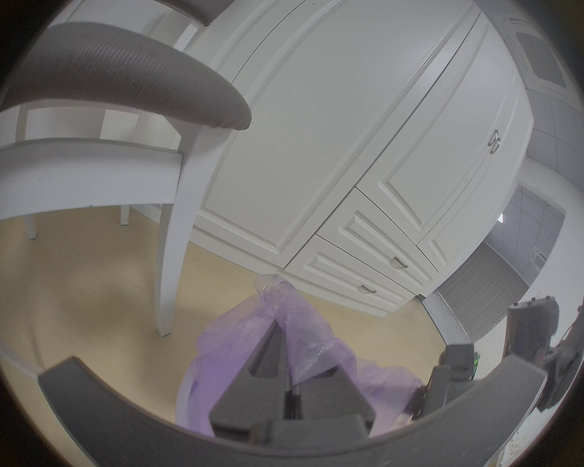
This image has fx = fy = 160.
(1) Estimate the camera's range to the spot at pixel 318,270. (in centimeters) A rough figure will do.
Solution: 58
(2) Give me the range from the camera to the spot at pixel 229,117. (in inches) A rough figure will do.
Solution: 3
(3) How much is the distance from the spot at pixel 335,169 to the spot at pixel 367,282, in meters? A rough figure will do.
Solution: 0.50
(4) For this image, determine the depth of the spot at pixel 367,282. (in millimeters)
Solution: 639
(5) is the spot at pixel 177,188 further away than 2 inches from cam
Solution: Yes
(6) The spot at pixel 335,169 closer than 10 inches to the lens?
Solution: No
